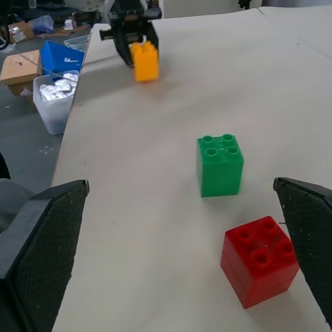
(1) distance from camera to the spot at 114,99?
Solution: 14.3 in
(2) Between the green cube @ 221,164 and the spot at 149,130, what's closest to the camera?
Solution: The green cube @ 221,164
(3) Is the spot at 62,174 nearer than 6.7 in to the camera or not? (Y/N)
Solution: N
